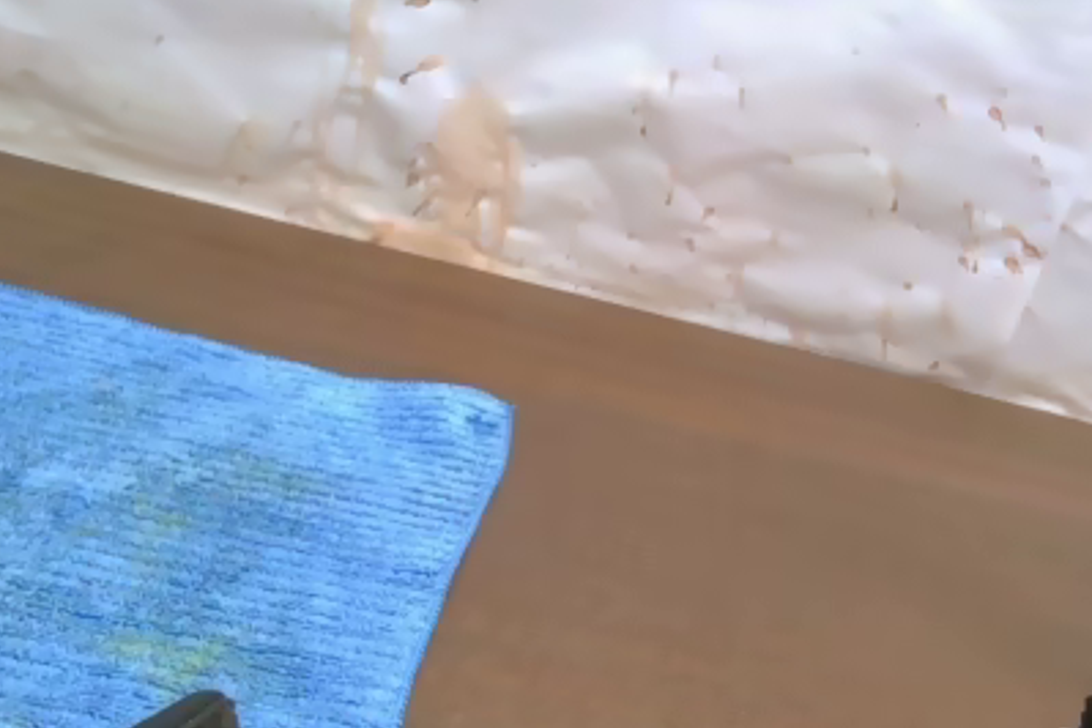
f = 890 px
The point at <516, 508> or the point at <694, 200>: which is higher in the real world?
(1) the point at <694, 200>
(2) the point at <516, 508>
(1) the point at <694, 200>
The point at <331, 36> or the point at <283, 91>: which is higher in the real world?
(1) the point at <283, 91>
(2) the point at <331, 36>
(2) the point at <331, 36>
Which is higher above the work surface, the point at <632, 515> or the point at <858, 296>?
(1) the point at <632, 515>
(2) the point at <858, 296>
(2) the point at <858, 296>
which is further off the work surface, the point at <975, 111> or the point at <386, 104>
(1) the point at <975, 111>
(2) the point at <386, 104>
(1) the point at <975, 111>
